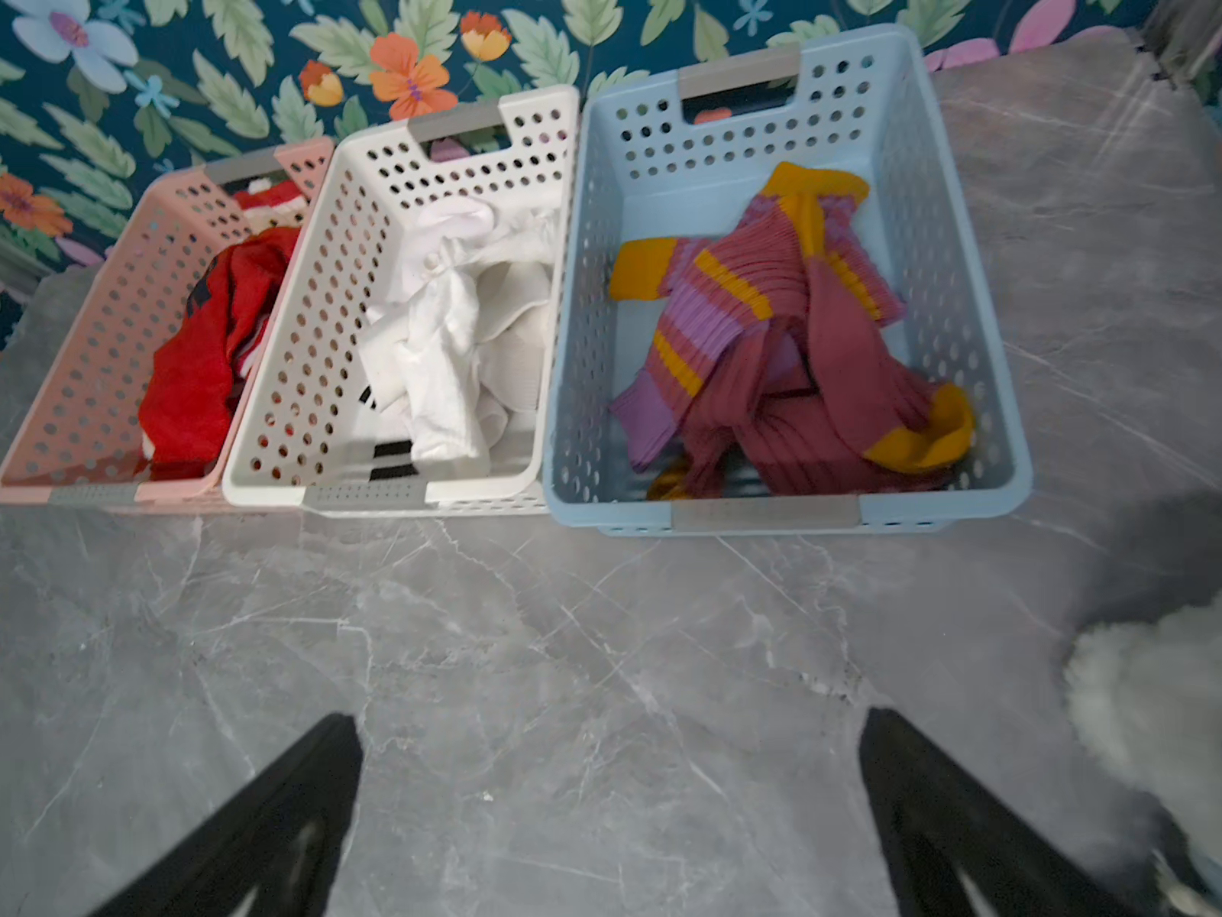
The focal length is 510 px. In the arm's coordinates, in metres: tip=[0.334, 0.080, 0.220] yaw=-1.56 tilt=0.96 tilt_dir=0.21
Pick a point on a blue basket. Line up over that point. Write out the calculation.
Blue basket: pixel (952, 277)
Spot straight below the gripper: (703, 731)
Error right in the image ≈ 0.150 m
Error up in the image ≈ 0.196 m
Image right, in the arm's axes = (cos(yaw), sin(yaw)) = (cos(-1.56), sin(-1.56)) = (0.011, -1.000)
Image up, in the arm's axes = (-sin(yaw), cos(yaw)) = (1.000, 0.011)
Move = error right * image right + error up * image up = 0.150 * (0.011, -1.000) + 0.196 * (1.000, 0.011) = (0.198, -0.148) m
Target = tip + move = (0.334, 0.080) + (0.198, -0.148) = (0.532, -0.068) m
Length of the move = sqrt(0.198^2 + (-0.148)^2) = 0.247 m
Lined up to begin with (within 0.02 m)? 0.247 >= 0.02, so no
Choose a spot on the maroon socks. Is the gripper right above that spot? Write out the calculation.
Maroon socks: pixel (791, 358)
Spot straight below the gripper: (703, 731)
Error right in the image ≈ 0.072 m
Error up in the image ≈ 0.192 m
Image right, in the arm's axes = (cos(yaw), sin(yaw)) = (cos(-1.56), sin(-1.56)) = (0.011, -1.000)
Image up, in the arm's axes = (-sin(yaw), cos(yaw)) = (1.000, 0.011)
Move = error right * image right + error up * image up = 0.072 * (0.011, -1.000) + 0.192 * (1.000, 0.011) = (0.193, -0.070) m
Target = tip + move = (0.334, 0.080) + (0.193, -0.070) = (0.527, 0.010) m
Length of the move = sqrt(0.193^2 + (-0.070)^2) = 0.205 m
Lined up (within 0.02 m)? 0.205 >= 0.02, so no
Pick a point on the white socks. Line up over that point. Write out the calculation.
White socks: pixel (467, 341)
Spot straight below the gripper: (703, 731)
Error right in the image ≈ -0.121 m
Error up in the image ≈ 0.201 m
Image right, in the arm's axes = (cos(yaw), sin(yaw)) = (cos(-1.56), sin(-1.56)) = (0.011, -1.000)
Image up, in the arm's axes = (-sin(yaw), cos(yaw)) = (1.000, 0.011)
Move = error right * image right + error up * image up = -0.121 * (0.011, -1.000) + 0.201 * (1.000, 0.011) = (0.200, 0.123) m
Target = tip + move = (0.334, 0.080) + (0.200, 0.123) = (0.534, 0.203) m
Length of the move = sqrt(0.200^2 + 0.123^2) = 0.235 m
Lined up to begin with (within 0.02 m)? 0.235 >= 0.02, so no
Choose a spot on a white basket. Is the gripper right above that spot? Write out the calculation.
White basket: pixel (315, 333)
Spot straight below the gripper: (703, 731)
Error right in the image ≈ -0.263 m
Error up in the image ≈ 0.248 m
Image right, in the arm's axes = (cos(yaw), sin(yaw)) = (cos(-1.56), sin(-1.56)) = (0.011, -1.000)
Image up, in the arm's axes = (-sin(yaw), cos(yaw)) = (1.000, 0.011)
Move = error right * image right + error up * image up = -0.263 * (0.011, -1.000) + 0.248 * (1.000, 0.011) = (0.245, 0.266) m
Target = tip + move = (0.334, 0.080) + (0.245, 0.266) = (0.579, 0.346) m
Length of the move = sqrt(0.245^2 + 0.266^2) = 0.362 m
Lined up (within 0.02 m)? 0.362 >= 0.02, so no
